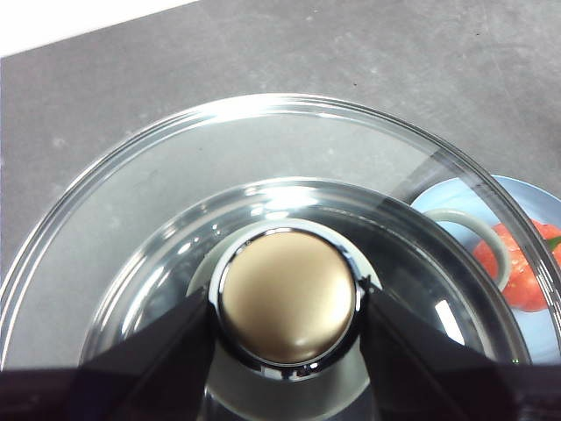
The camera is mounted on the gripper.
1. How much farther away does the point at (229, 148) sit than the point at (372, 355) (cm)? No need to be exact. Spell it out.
thirty-seven centimetres
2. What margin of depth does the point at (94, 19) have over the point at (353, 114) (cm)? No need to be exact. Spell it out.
forty centimetres
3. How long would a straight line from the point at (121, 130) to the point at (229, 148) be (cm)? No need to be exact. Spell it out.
thirteen centimetres
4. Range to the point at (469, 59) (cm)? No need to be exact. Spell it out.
fifty-seven centimetres
